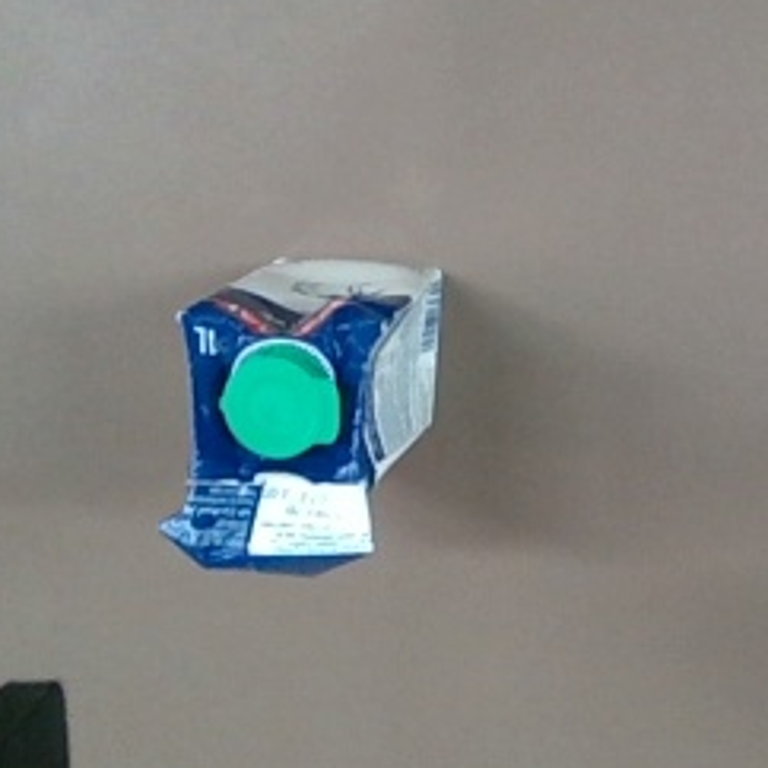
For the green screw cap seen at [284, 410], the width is 3.4 centimeters.
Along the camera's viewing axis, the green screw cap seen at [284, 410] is 34.6 centimeters out.
